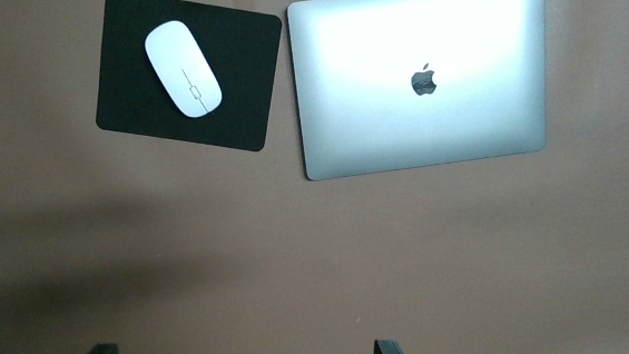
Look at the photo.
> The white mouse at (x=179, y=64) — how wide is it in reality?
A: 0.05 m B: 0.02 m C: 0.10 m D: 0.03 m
A
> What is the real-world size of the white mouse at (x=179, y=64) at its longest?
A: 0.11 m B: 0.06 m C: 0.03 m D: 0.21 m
A
